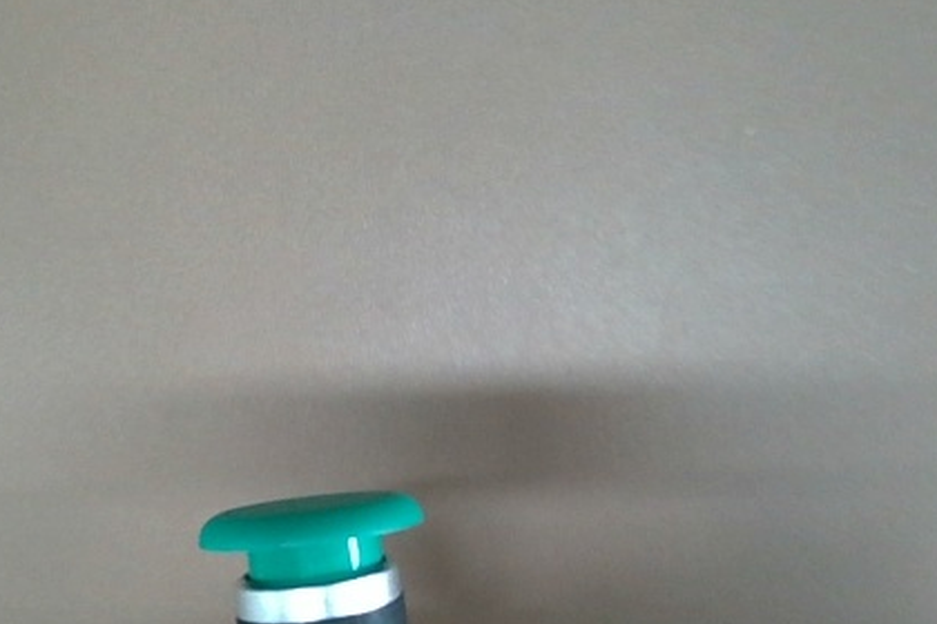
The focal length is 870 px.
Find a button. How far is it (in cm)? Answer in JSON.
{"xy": [317, 540], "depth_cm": 14.7}
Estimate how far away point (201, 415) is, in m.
0.254
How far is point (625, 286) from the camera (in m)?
0.233
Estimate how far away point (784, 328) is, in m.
0.229
